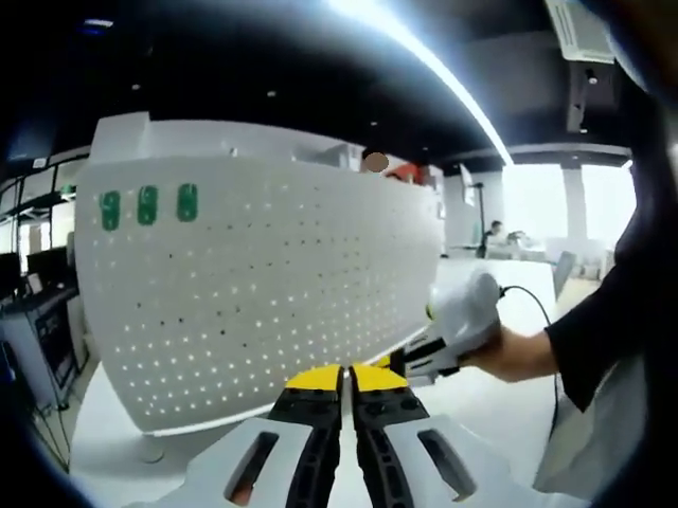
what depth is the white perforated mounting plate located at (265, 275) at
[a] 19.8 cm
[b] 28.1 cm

[b] 28.1 cm

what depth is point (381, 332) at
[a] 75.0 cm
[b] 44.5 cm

[b] 44.5 cm

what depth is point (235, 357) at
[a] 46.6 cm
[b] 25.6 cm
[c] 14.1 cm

[b] 25.6 cm

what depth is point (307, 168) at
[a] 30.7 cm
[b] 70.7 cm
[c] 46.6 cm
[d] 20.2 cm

[a] 30.7 cm

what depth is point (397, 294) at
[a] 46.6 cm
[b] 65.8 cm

[a] 46.6 cm

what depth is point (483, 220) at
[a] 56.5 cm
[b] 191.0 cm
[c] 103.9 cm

[b] 191.0 cm

